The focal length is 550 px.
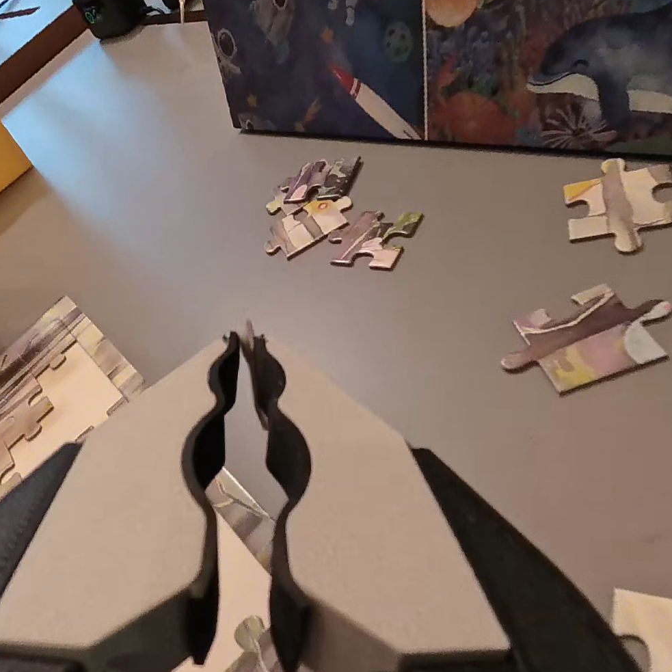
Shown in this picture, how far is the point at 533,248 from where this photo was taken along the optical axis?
0.228 meters

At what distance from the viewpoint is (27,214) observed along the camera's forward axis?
43.3 centimetres

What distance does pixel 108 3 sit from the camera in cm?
62.2

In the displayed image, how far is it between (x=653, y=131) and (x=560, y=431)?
124 mm

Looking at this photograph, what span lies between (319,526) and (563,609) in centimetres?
3.2

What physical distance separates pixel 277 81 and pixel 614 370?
24.8cm

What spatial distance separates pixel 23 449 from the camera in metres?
0.250

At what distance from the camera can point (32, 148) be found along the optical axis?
0.531 metres

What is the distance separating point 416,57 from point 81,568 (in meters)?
0.268

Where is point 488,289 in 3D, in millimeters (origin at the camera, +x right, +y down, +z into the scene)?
(54, -15, 222)

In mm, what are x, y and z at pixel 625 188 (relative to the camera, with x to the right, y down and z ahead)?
(103, -52, 230)

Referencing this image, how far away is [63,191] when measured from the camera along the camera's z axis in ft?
1.429

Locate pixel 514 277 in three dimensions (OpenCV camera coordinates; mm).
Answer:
(63, -20, 222)

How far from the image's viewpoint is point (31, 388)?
0.920ft

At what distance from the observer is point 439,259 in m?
0.241

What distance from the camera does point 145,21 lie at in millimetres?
645
